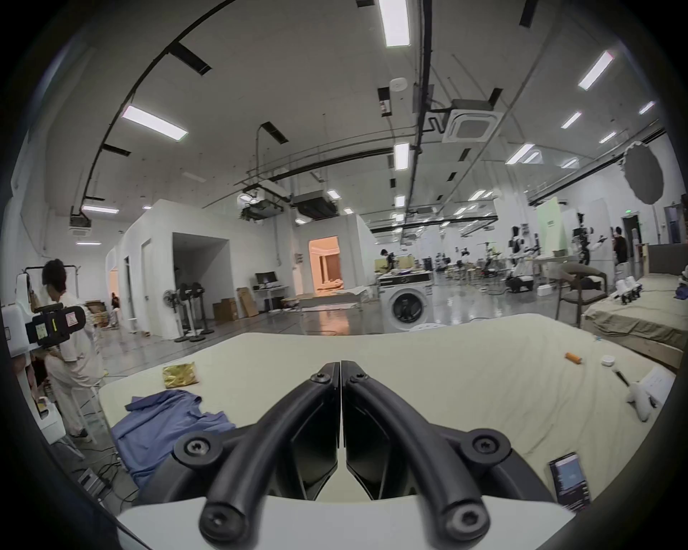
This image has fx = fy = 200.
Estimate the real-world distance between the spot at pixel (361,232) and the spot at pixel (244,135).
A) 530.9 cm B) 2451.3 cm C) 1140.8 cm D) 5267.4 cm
A) 530.9 cm
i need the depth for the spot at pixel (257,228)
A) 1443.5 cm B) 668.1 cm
B) 668.1 cm
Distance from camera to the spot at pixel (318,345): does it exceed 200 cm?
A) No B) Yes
A) No
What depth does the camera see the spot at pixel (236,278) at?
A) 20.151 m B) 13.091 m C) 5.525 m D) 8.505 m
C) 5.525 m
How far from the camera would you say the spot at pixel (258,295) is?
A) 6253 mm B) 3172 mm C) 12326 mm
A) 6253 mm
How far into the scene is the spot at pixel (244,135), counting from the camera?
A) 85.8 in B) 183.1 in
B) 183.1 in
